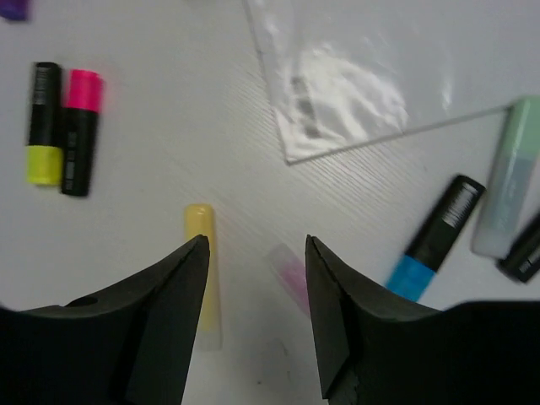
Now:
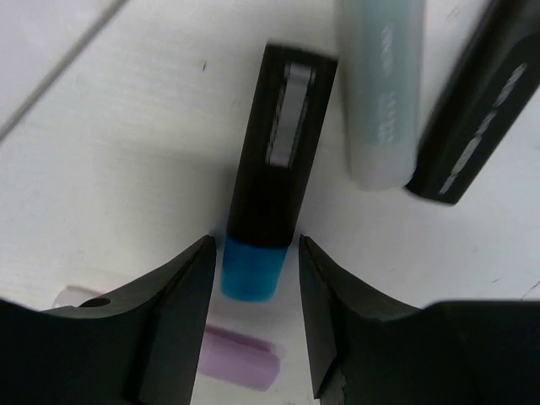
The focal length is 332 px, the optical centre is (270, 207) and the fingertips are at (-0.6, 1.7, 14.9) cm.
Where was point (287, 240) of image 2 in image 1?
[436, 267]
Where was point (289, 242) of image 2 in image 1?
[436, 269]
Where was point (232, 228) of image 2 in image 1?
[409, 248]
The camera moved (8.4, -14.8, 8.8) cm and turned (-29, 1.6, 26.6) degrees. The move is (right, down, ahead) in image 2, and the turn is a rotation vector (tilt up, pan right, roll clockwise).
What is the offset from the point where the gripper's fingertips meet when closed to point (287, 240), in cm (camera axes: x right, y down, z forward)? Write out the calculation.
In image 1: (436, 267)
Lens distortion: small
Corrected for the turn = (436, 267) rotated by (29, -1.6, -26.6) degrees = (409, 12)
Parallax in y = 12 - 240 = -228 px
Pixels from centre = 12 - 207 = -195 px
Depth = (focal length · move down - pixels from centre · move ahead) / parallax = (332 · (-14.8) - (-195) · 8.8) / (-228) = (-4913.6 - (-1716)) / (-228) = -3197.6 / (-228) = 14.0 cm
Right of the camera = (x - centre x) · depth / focal length = (287 - 270) · 14.0 / 332 = 0.7 cm
Down from the camera = (y - centre y) · depth / focal length = (240 - 207) · 14.0 / 332 = 1.4 cm
From the fingertips = (right, down, depth) - fingertips = (0.7, 1.4, 14.0) - (-0.6, 1.7, 14.9) = (1.3, -0.3, -0.9) cm
Between the fingers? yes
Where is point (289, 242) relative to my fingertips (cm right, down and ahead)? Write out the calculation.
In image 1: (436, 269)
Lens distortion: small
Corrected for the turn = (436, 269) rotated by (29, -1.6, -26.6) degrees = (410, 14)
Parallax in y = 14 - 242 = -228 px
Pixels from centre = 14 - 207 = -193 px
Depth = (focal length · move down - pixels from centre · move ahead) / parallax = (332 · (-14.8) - (-193) · 8.8) / (-228) = (-4913.6 - (-1698.4)) / (-228) = -3215.2 / (-228) = 14.1 cm
Right of the camera = (x - centre x) · depth / focal length = (289 - 270) · 14.1 / 332 = 0.8 cm
Down from the camera = (y - centre y) · depth / focal length = (242 - 207) · 14.1 / 332 = 1.5 cm
From the fingertips = (right, down, depth) - fingertips = (0.8, 1.5, 14.1) - (-0.6, 1.7, 14.9) = (1.4, -0.2, -0.8) cm
Between the fingers? yes
